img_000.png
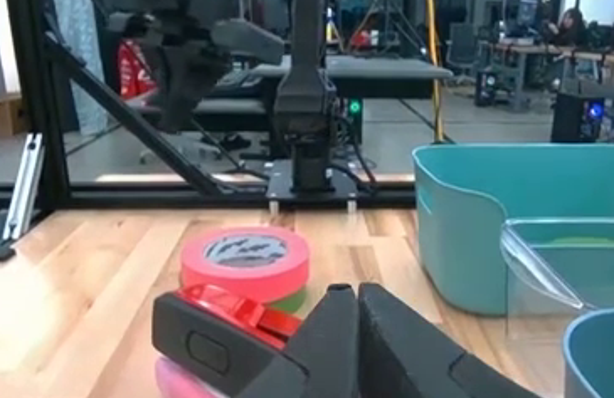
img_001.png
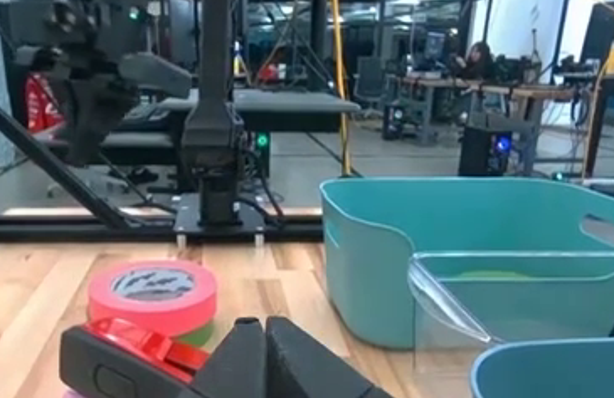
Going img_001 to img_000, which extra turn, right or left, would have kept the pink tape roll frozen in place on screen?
Right
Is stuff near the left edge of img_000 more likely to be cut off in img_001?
Yes
